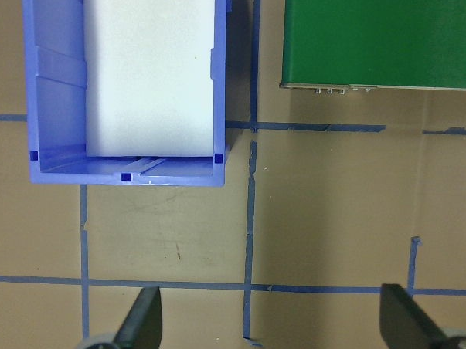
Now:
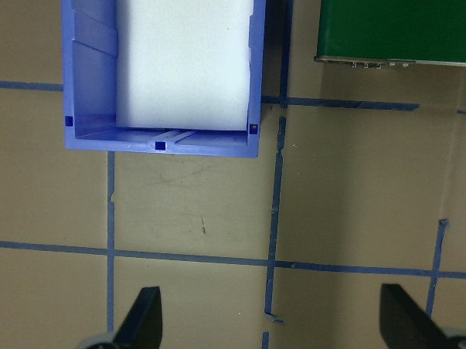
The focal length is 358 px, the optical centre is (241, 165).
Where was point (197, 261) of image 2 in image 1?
[173, 287]
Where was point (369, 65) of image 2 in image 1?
[333, 90]
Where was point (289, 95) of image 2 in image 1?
[259, 120]
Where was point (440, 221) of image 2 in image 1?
[412, 238]
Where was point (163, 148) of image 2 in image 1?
[129, 180]
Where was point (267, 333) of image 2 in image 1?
out of view
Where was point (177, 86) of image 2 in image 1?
[146, 114]
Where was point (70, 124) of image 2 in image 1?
[35, 158]
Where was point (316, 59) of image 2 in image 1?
[281, 86]
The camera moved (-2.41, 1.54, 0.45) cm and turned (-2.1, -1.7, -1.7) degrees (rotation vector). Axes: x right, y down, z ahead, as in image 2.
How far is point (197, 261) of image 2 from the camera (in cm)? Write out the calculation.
Same point in image 1: (173, 287)
Lens distortion: small
Corrected for the turn = (173, 287) rotated by (2.1, 1.7, 1.7) degrees = (181, 270)
Parallax in x = 181 - 197 = -16 px
Pixels from centre = 181 - 241 = -60 px
Depth = (focal length * move right - pixels from centre * move ahead) / parallax = (358 * (-2.41) - (-60) * 0.45) / (-16) = (-862.78 - (-27)) / (-16) = -835.78 / (-16) = 52.2 cm
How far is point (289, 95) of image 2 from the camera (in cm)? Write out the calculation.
Same point in image 1: (259, 120)
Lens distortion: small
Corrected for the turn = (259, 120) rotated by (2.1, 1.7, 1.7) degrees = (271, 107)
Parallax in x = 271 - 289 = -18 px
Pixels from centre = 271 - 241 = 30 px
Depth = (focal length * move right - pixels from centre * move ahead) / parallax = (358 * (-2.41) - 30 * 0.45) / (-18) = (-862.78 - 13.5) / (-18) = -876.28 / (-18) = 48.7 cm
